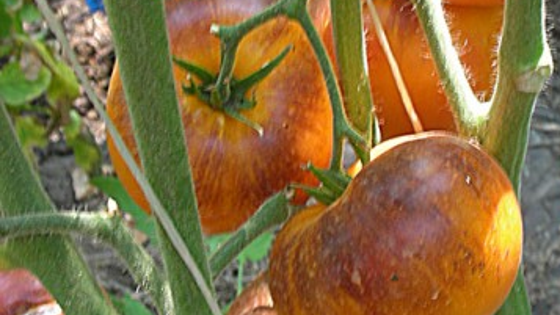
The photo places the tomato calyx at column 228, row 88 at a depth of 60cm.
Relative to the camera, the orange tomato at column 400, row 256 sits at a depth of 56cm.
